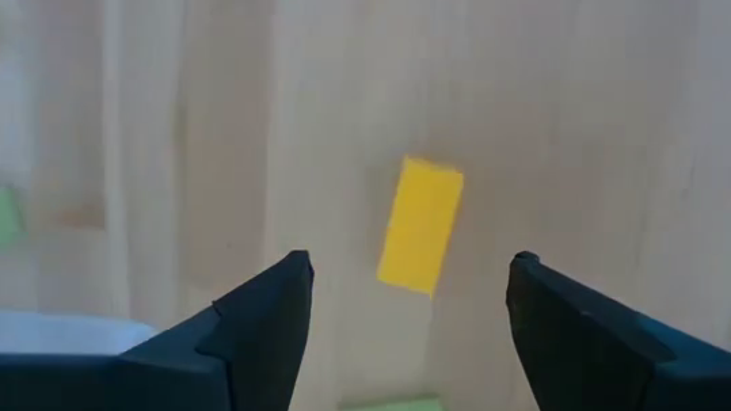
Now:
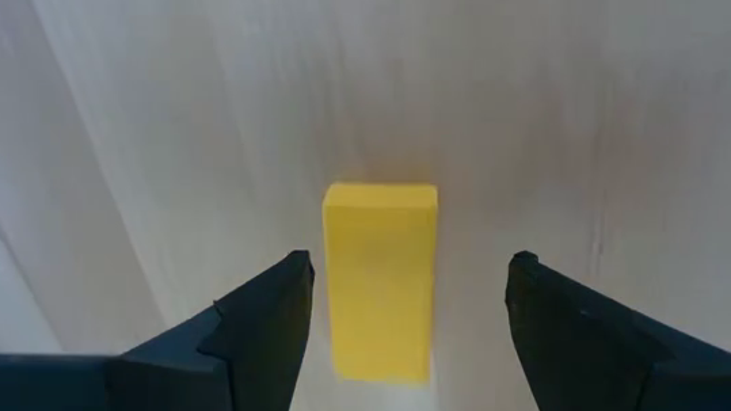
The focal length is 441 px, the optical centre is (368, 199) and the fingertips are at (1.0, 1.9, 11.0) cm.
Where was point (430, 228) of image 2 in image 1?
[459, 194]
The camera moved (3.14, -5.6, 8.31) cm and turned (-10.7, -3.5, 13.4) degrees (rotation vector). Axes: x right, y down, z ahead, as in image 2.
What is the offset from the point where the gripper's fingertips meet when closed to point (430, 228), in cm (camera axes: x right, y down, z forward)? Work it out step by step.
Same point in image 1: (459, 194)
Lens distortion: small
Corrected for the turn = (459, 194) rotated by (10.7, 3.5, -13.4) degrees = (476, 85)
Disparity in y = 85 - 228 = -143 px
Pixels from centre = 85 - 199 = -114 px
Depth = (focal length * move down - pixels from centre * move ahead) / disparity = (441 * (-5.6) - (-114) * 8.31) / (-143) = (-2469.6 - (-947.34)) / (-143) = -1522.26 / (-143) = 10.6 cm
Right of the camera = (x - centre x) * depth / focal length = (430 - 368) * 10.6 / 441 = 1.5 cm
Down from the camera = (y - centre y) * depth / focal length = (228 - 199) * 10.6 / 441 = 0.7 cm
From the fingertips = (right, down, depth) - fingertips = (1.5, 0.7, 10.6) - (1.0, 1.9, 11.0) = (0.5, -1.2, -0.4) cm
Between the fingers? maybe
